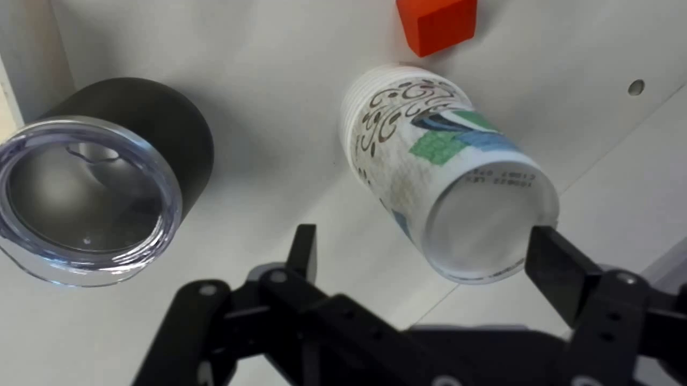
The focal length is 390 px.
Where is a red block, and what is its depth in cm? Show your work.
Location: (440, 20)
Opposite edges: (403, 28), (475, 28)
Apparent span = 475 − 403 = 72 px
Physical span ≈ 4.6 cm
Distance from the camera = focal length × physical span / apparent span = 390 × 4.6 / 72 = 24.9 cm
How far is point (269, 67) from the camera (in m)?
0.28
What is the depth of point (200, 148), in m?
0.23
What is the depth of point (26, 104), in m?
0.21
